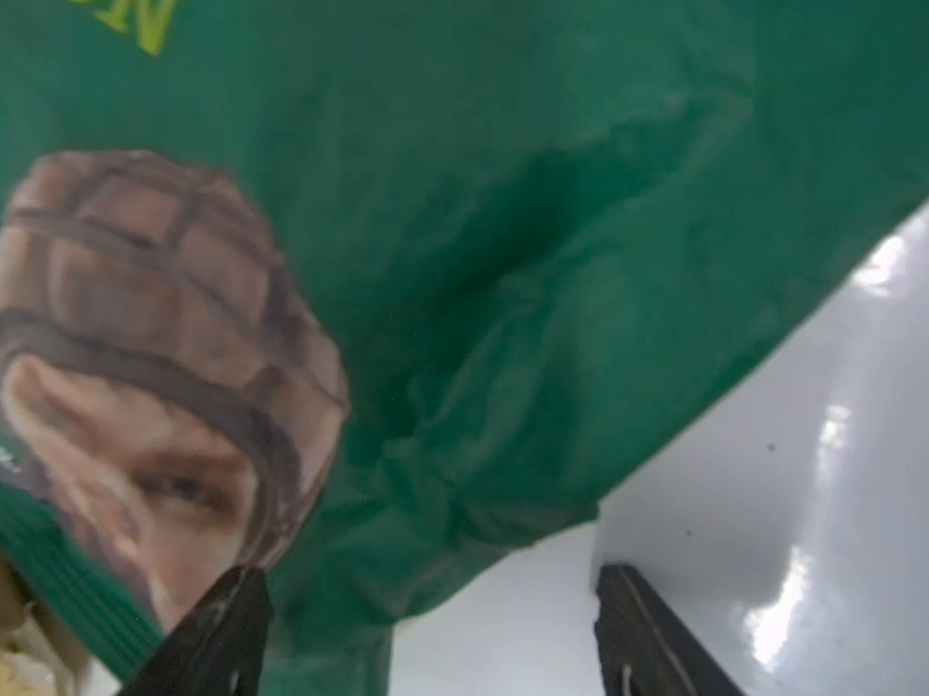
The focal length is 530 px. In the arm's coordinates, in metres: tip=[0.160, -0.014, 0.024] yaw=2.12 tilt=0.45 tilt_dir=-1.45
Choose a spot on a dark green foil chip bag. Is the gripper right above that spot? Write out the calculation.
Dark green foil chip bag: at (364, 152)
Where the gripper would land: (433, 594)
Gap right in the picture ≈ -0.009 m
Gap up in the picture ≈ 0.073 m
Picture right, in the arm's axes = (cos(yaw), sin(yaw)) = (cos(2.12), sin(2.12)) = (-0.522, 0.853)
Picture up, in the arm's axes = (-sin(yaw), cos(yaw)) = (-0.853, -0.522)
Move = gap right × picture right + gap up × picture up = -0.009 × (-0.522, 0.853) + 0.073 × (-0.853, -0.522) = (-0.058, -0.046) m
New position = tip + move = (0.160, -0.014) + (-0.058, -0.046) = (0.102, -0.060) m
Distance to move = √((-0.058)² + (-0.046)²) = 0.074 m
Lined up (within 0.02 m)? 0.074 ≥ 0.02, so no
